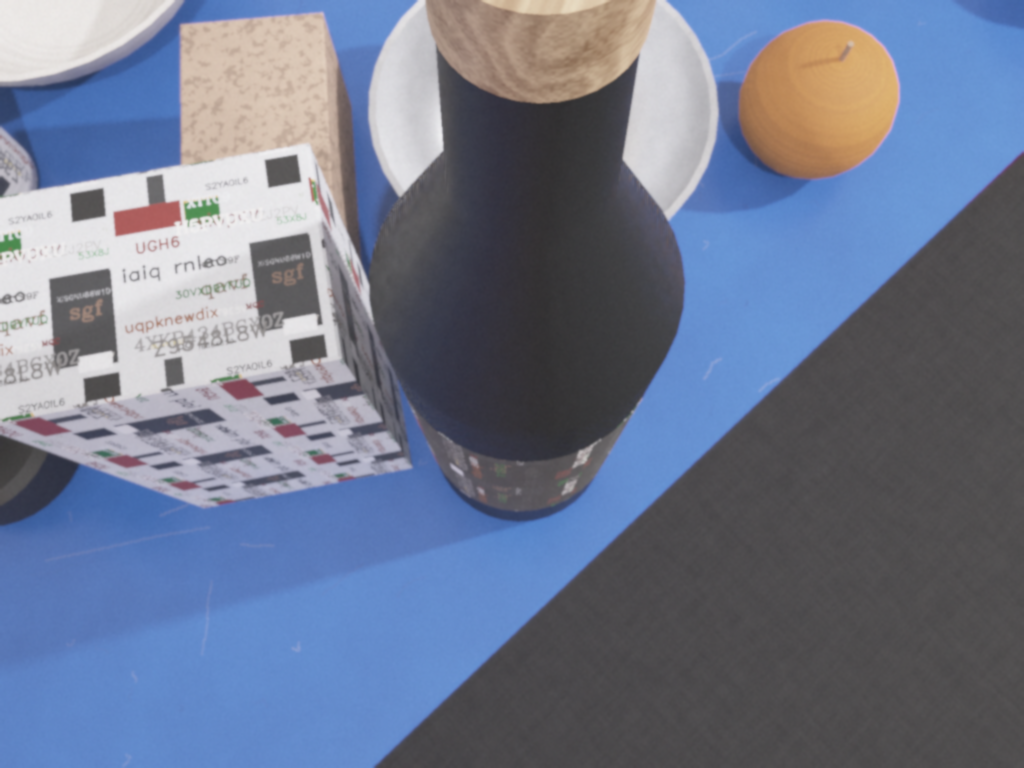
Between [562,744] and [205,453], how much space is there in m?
0.780

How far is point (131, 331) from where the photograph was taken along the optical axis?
0.226 m

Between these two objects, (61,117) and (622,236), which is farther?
(61,117)

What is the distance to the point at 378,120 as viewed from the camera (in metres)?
0.370

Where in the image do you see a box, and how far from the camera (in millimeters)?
(196, 331), 226 millimeters

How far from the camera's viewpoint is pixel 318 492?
0.384 metres

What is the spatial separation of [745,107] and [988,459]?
32.37 inches

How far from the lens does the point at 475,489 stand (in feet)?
1.024

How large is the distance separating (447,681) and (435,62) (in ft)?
0.900

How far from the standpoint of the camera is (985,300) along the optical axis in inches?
43.03

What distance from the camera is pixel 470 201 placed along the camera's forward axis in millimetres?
147

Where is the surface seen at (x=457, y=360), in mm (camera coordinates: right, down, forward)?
(-12, -5, 186)

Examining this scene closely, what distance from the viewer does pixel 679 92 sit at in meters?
0.395

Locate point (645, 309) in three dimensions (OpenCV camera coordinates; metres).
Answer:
(0.028, -0.016, 0.187)

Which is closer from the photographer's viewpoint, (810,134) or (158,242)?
(158,242)

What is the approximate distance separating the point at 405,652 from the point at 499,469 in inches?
5.93

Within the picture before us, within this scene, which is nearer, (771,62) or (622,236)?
(622,236)

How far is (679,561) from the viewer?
3.315 feet
